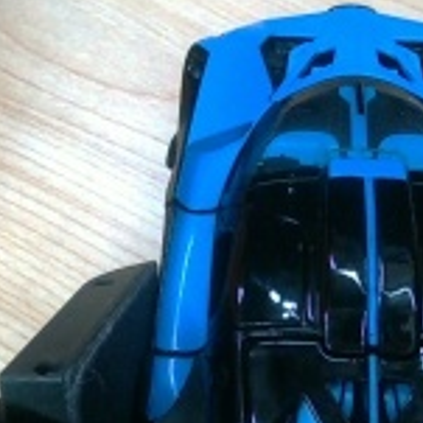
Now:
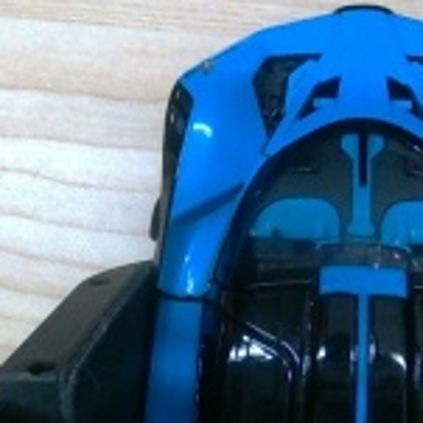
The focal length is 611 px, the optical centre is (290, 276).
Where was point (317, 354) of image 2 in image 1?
moved
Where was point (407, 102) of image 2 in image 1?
moved
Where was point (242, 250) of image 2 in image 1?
moved
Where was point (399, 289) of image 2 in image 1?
moved
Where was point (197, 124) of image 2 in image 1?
moved
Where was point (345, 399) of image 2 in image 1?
moved
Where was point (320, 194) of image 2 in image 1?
moved
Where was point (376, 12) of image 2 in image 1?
moved
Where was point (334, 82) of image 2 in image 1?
moved
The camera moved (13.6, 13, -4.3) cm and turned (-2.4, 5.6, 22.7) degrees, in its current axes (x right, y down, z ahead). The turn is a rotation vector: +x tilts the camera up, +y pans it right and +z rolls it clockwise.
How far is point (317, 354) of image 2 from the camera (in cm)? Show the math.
Same point in image 1: it moved, so can't triangulate
Estimated depth: about 7.7 cm
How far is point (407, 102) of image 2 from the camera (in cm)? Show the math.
Same point in image 1: it moved, so can't triangulate
Estimated depth: about 9.0 cm
